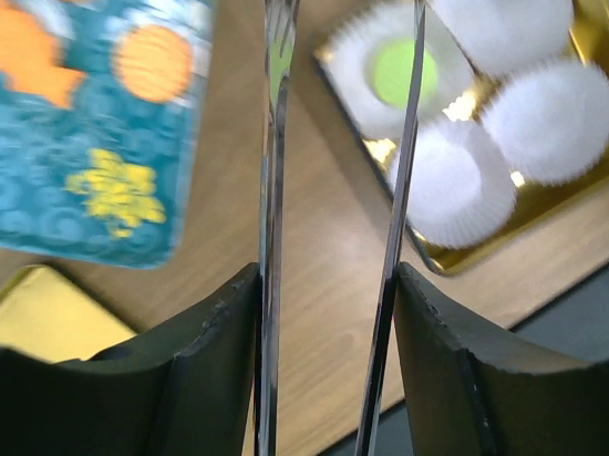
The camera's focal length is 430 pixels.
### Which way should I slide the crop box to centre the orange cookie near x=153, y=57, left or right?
left

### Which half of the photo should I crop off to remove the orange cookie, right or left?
left

